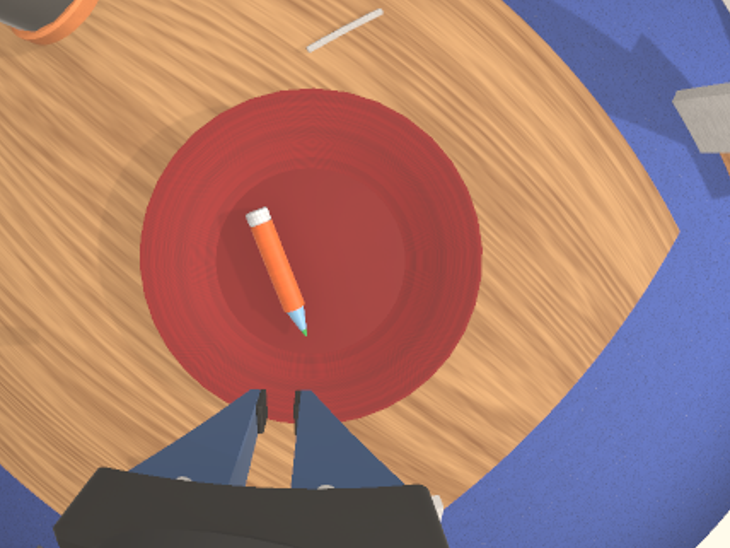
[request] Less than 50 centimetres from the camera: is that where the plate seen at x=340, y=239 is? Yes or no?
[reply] Yes
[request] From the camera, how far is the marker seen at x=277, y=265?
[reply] 22.4 centimetres
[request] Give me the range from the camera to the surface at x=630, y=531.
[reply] 155.7 centimetres
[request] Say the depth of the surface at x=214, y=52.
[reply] 20.4 centimetres
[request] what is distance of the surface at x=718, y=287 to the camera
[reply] 119.5 centimetres
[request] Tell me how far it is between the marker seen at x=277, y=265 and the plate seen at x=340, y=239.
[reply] 4.3 centimetres
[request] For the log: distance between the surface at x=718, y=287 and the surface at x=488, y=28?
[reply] 180.5 centimetres
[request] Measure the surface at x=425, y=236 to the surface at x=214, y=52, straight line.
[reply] 18.3 centimetres
